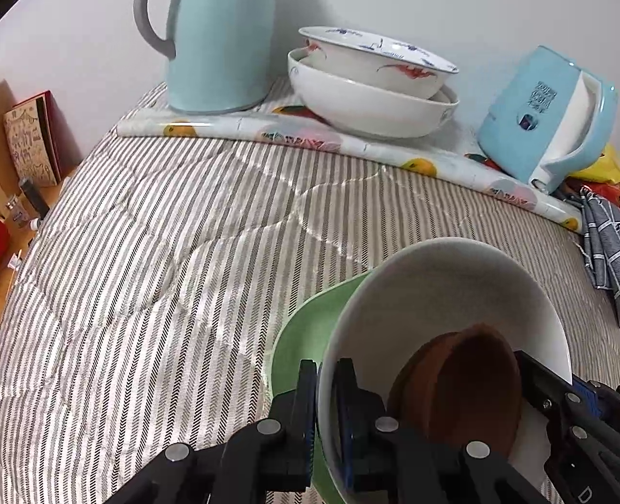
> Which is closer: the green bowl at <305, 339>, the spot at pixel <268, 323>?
the green bowl at <305, 339>
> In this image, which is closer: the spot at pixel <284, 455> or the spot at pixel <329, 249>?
the spot at pixel <284, 455>
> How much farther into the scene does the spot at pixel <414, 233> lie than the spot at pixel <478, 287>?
about 95 millimeters
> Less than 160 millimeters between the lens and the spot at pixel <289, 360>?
yes
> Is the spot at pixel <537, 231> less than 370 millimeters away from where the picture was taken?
yes
